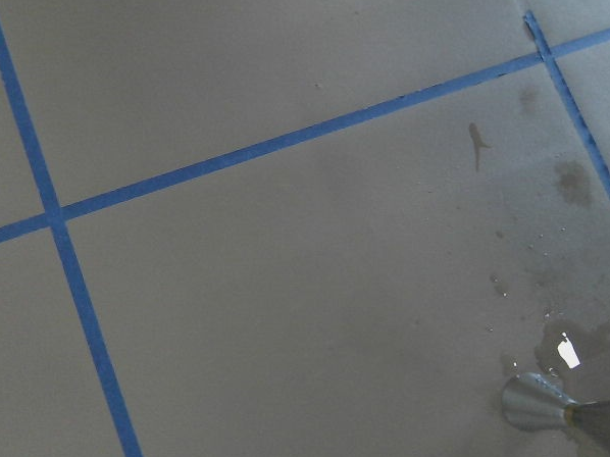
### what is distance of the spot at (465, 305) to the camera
350 mm

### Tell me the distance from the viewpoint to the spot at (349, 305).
339 mm

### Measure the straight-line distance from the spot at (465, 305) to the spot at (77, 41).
344 mm

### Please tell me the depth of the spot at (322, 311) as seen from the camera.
336 mm

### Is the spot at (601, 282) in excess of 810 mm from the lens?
no

